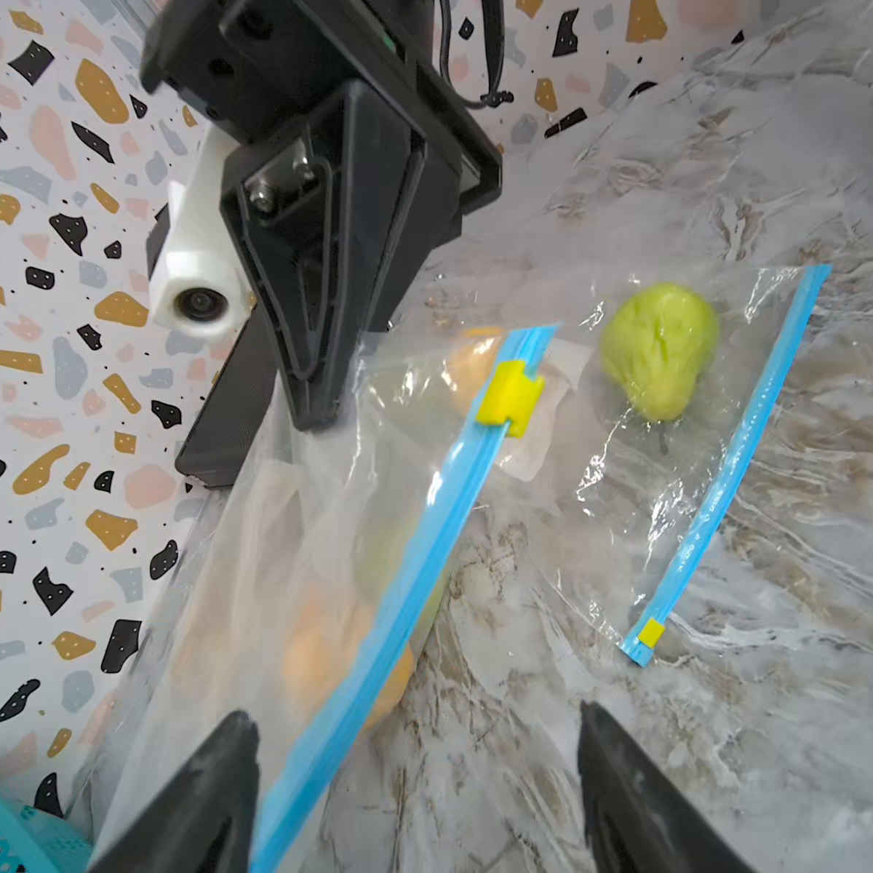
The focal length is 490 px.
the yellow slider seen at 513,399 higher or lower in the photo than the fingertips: higher
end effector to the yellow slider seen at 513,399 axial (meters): 0.04
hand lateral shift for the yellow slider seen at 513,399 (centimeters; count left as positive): -2
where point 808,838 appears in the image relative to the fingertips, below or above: below
